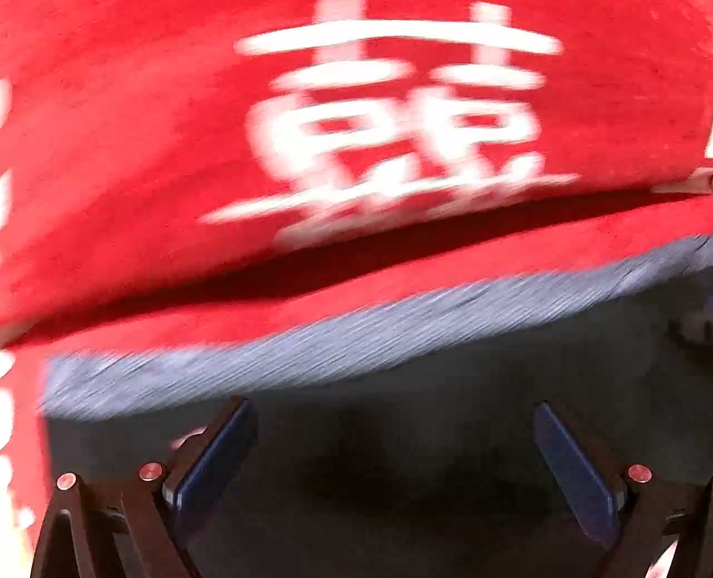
**Find a grey patterned waistband and give the pixel. If it isn't there, say 'unknown'.**
(x=392, y=333)

